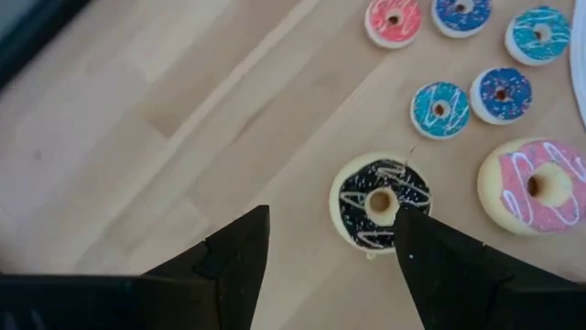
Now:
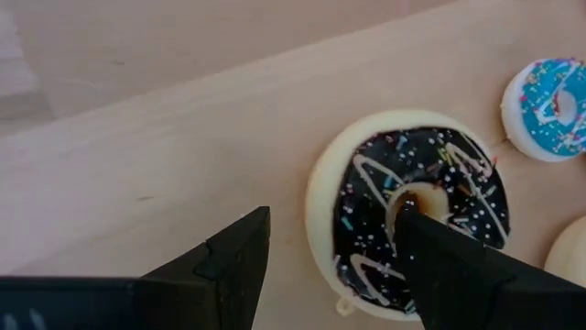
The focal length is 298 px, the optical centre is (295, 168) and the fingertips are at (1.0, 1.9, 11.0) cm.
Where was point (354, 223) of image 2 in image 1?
[352, 221]
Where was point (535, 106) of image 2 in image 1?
[422, 120]
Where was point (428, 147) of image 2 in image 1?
[369, 175]
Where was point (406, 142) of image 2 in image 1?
[359, 178]
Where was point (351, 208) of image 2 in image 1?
[347, 216]
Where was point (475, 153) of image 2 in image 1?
[393, 166]
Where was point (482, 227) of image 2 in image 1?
[412, 196]
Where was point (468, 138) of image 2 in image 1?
[386, 160]
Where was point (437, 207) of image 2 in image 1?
[390, 194]
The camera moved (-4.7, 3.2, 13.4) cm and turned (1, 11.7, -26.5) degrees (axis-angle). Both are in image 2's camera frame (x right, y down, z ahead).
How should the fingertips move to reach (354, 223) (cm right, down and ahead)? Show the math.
In image 1: (352, 221)
Lens distortion: small
With the camera's turn undone = (352, 221) rotated by (-1, -11.7, 26.5) degrees = (262, 232)
Parallax in x = 262 − 354 = -92 px
Pixels from centre = 262 − 295 = -33 px
Depth = (focal length × move right − pixels from centre × move ahead) ÷ parallax = (298 × (-4.7) − (-33) × 13.4) ÷ (-92) = (-1400.6 − (-442.2)) ÷ (-92) = -958.4 ÷ (-92) = 10.4 cm
Right of the camera = (x − centre x) × depth ÷ focal length = (354 − 295) × 10.4 ÷ 298 = 2.1 cm
Down from the camera = (y − centre y) × depth ÷ focal length = (223 − 168) × 10.4 ÷ 298 = 1.9 cm
Offset = (right, down, depth) − fingertips = (2.1, 1.9, 10.4) − (1.0, 1.9, 11.0) = (1.1, 0.0, -0.6) cm
Would the fingertips close on that exact spot? yes
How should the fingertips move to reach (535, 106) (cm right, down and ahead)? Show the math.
In image 1: (422, 120)
Lens distortion: small
With the camera's turn undone = (422, 120) rotated by (-1, -11.7, 26.5) degrees = (363, 172)
Parallax in x = 363 − 535 = -172 px
Pixels from centre = 363 − 295 = 68 px
Depth = (focal length × move right − pixels from centre × move ahead) ÷ parallax = (298 × (-4.7) − 68 × 13.4) ÷ (-172) = (-1400.6 − 911.2) ÷ (-172) = -2311.8 ÷ (-172) = 13.4 cm
Right of the camera ≈ 11.0 cm
Down from the camera ≈ -2.8 cm
Offset = (right, down, depth) − fingertips = (11.0, -2.8, 13.4) − (1.0, 1.9, 11.0) = (10.0, -4.7, 2.4) cm
Would the fingertips close on that exact spot? no
